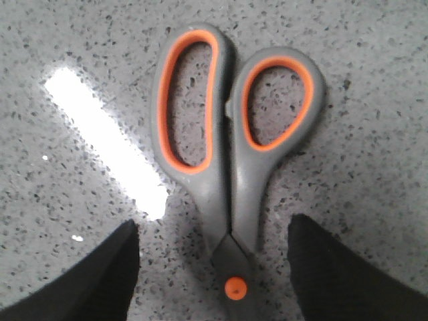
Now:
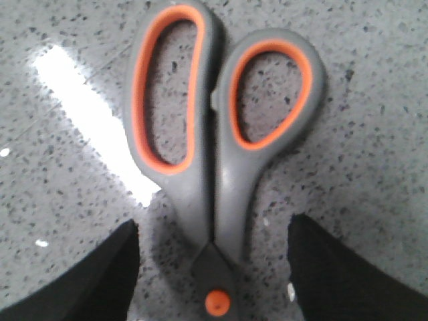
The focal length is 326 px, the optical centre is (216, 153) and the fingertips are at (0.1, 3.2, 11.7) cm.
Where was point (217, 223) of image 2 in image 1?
[234, 217]
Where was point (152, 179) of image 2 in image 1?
[175, 179]
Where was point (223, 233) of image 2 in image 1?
[239, 226]
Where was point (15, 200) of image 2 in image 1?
[54, 200]
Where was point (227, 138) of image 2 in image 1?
[241, 141]
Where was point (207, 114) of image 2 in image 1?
[222, 122]
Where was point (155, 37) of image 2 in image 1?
[176, 56]
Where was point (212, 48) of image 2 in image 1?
[225, 65]
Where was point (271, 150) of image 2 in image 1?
[280, 151]
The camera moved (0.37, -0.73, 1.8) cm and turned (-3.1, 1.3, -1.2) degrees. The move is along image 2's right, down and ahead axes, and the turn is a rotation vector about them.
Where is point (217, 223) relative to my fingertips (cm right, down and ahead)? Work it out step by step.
Match in image 1: (234, 217)
Lens distortion: small
With the camera's turn undone = (234, 217) rotated by (3.1, -1.3, 1.2) degrees = (225, 199)
Disparity in y = 199 - 223 = -24 px
Pixels from centre = 199 - 153 = 46 px
Depth = (focal length * move down - pixels from centre * move ahead) / disparity = (326 * (-0.73) - 46 * 1.8) / (-24) = (-237.98 - 82.8) / (-24) = -320.78 / (-24) = 13.4 cm
Right of the camera = (x - centre x) * depth / focal length = (217 - 216) * 13.4 / 326 = 0.0 cm
Down from the camera = (y - centre y) * depth / focal length = (223 - 153) * 13.4 / 326 = 2.9 cm
From the fingertips = (right, down, depth) - fingertips = (0.0, 2.9, 13.4) - (0.1, 3.2, 11.7) = (-0.1, -0.3, 1.7) cm
Between the fingers? no
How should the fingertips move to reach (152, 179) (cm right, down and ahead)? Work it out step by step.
Match in image 1: (175, 179)
Lens distortion: small
With the camera's turn undone = (175, 179) rotated by (3.1, -1.3, 1.2) degrees = (167, 160)
Disparity in y = 160 - 179 = -19 px
Pixels from centre = 160 - 153 = 7 px
Depth = (focal length * move down - pixels from centre * move ahead) / disparity = (326 * (-0.73) - 7 * 1.8) / (-19) = (-237.98 - 12.6) / (-19) = -250.58 / (-19) = 13.2 cm
Right of the camera = (x - centre x) * depth / focal length = (152 - 216) * 13.2 / 326 = -2.6 cm
Down from the camera = (y - centre y) * depth / focal length = (179 - 153) * 13.2 / 326 = 1.1 cm
From the fingertips = (right, down, depth) - fingertips = (-2.6, 1.1, 13.2) - (0.1, 3.2, 11.7) = (-2.7, -2.1, 1.5) cm
Between the fingers? no
